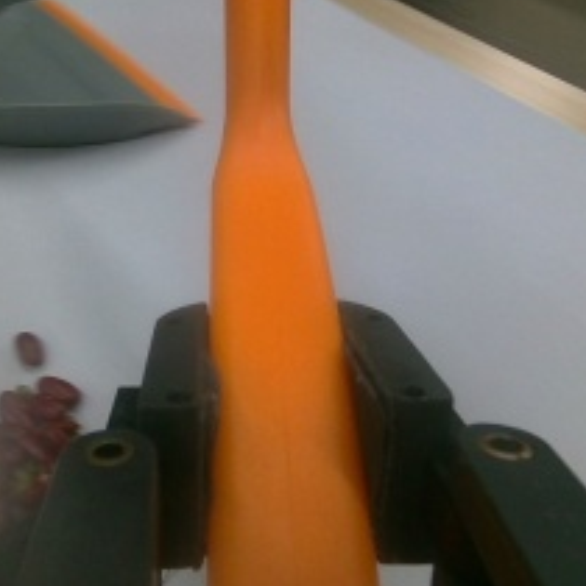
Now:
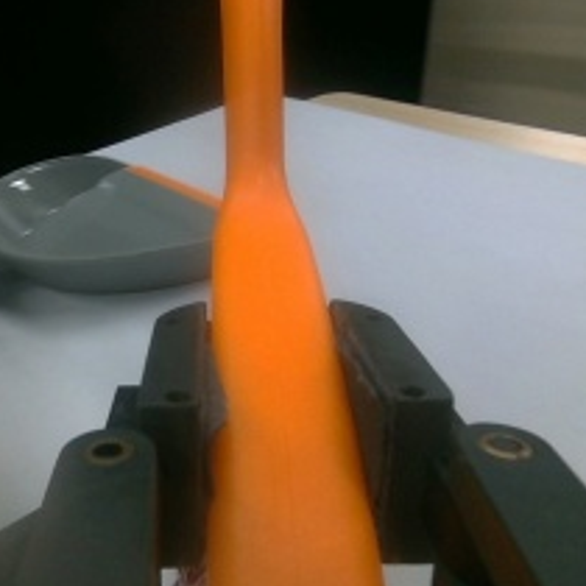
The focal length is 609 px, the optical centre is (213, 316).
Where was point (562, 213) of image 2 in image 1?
[457, 140]
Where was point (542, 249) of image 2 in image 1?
[424, 174]
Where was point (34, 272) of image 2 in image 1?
out of view
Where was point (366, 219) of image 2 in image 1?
hidden
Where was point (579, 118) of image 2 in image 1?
[543, 32]
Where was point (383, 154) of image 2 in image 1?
[310, 40]
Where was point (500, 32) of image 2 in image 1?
out of view
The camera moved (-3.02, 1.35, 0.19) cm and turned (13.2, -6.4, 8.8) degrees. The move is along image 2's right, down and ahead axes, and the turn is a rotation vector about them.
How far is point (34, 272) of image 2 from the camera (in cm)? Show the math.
In image 1: out of view, so can't triangulate
Depth by eye ≈ 30.8 cm
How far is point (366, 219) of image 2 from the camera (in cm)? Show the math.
In image 1: hidden, so can't triangulate
Depth by eye ≈ 34.8 cm
